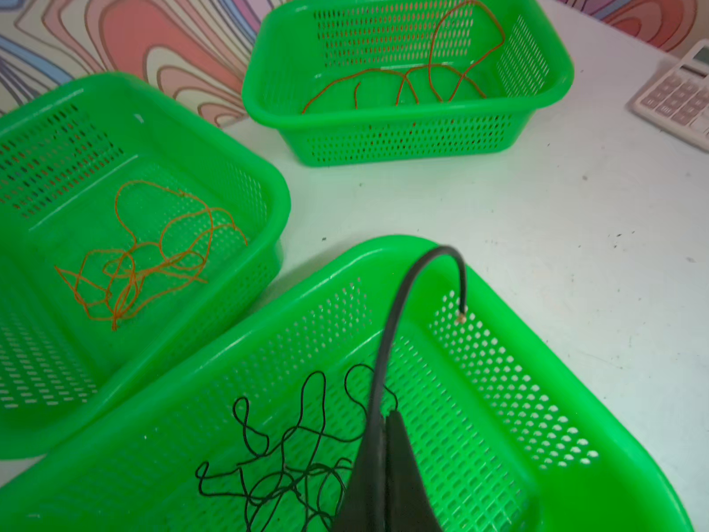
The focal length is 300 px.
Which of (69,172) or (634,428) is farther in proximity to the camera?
(69,172)

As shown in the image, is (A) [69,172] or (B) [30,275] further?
(A) [69,172]

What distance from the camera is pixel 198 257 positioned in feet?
1.205

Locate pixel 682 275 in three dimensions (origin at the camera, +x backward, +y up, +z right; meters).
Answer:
(-0.279, -0.009, 0.345)

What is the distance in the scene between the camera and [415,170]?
392mm

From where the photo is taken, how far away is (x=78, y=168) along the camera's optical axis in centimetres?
42.9

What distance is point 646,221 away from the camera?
12.25 inches

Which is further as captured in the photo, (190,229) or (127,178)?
(127,178)

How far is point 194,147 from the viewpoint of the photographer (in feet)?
1.185

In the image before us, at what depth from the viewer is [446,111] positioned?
299mm

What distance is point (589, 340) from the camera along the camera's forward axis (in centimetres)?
26.6

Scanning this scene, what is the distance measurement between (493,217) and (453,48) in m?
0.301

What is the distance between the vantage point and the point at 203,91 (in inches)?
18.61

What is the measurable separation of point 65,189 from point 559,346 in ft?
2.030

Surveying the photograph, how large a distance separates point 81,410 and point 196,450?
8.2cm

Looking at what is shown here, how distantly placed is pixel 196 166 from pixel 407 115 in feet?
0.870

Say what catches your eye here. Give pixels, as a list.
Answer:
- black cable (286, 464)
- orange cable (138, 267)

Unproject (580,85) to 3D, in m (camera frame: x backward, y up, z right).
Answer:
(-0.426, 0.263, 0.353)
